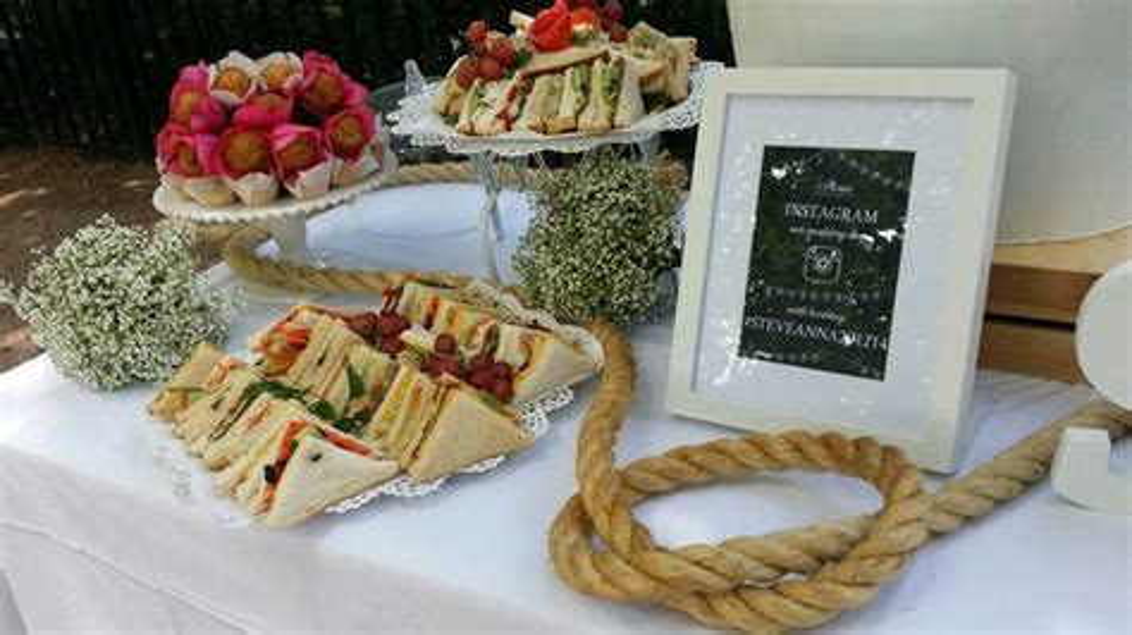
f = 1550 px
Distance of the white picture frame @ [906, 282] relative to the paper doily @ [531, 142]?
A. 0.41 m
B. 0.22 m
A
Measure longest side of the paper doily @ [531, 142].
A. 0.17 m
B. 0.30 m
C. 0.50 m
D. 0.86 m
B
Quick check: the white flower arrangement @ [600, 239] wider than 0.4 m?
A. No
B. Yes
A
